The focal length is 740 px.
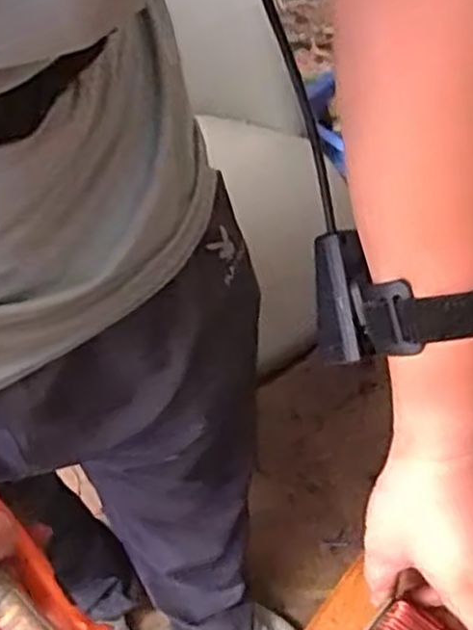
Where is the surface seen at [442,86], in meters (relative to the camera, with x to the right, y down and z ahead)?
(0.077, -0.084, 0.299)

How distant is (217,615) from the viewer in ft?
3.346

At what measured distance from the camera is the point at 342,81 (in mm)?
328

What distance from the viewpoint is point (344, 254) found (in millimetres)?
402

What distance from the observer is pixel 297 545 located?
4.096 feet

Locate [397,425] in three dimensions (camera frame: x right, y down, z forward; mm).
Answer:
(84, 58, 384)

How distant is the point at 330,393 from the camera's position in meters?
1.398

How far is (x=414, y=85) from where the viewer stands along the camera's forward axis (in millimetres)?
302

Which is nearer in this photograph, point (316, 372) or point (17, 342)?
point (17, 342)

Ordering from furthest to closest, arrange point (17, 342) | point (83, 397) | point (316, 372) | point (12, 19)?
point (316, 372) > point (83, 397) > point (17, 342) > point (12, 19)

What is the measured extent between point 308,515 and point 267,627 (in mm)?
261

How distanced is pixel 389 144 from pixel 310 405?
3.586 feet

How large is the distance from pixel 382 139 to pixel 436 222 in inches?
1.59

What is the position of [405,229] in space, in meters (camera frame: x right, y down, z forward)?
(0.071, -0.034, 0.327)

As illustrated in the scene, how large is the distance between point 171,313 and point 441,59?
274 mm

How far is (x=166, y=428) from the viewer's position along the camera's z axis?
1.914 feet

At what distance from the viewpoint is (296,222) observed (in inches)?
46.83

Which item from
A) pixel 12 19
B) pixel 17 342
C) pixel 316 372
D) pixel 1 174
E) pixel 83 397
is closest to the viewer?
pixel 12 19

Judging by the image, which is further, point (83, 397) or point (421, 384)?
point (83, 397)

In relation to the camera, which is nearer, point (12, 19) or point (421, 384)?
point (12, 19)

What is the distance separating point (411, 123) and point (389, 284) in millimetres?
75

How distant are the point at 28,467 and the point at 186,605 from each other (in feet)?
1.882

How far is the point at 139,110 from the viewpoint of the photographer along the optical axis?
0.437 meters
